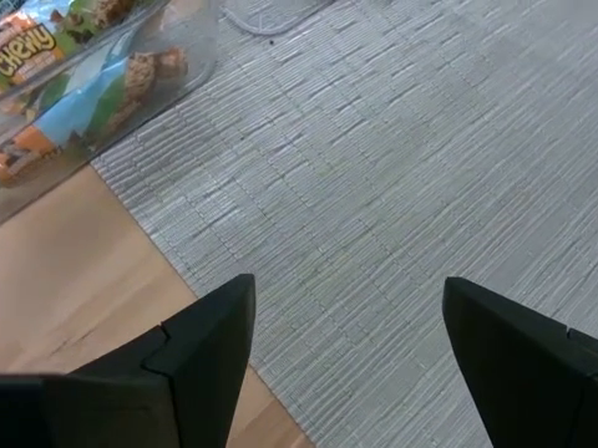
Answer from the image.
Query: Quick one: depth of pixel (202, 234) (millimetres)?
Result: Roughly 264 mm.
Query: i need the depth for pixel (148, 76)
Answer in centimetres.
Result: It's roughly 25.1 cm from the lens.
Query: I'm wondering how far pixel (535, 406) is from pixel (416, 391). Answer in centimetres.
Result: About 19.5 cm apart.
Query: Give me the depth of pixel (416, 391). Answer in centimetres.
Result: 24.7 cm from the camera.
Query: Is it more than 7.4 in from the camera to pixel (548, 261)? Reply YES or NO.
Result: YES
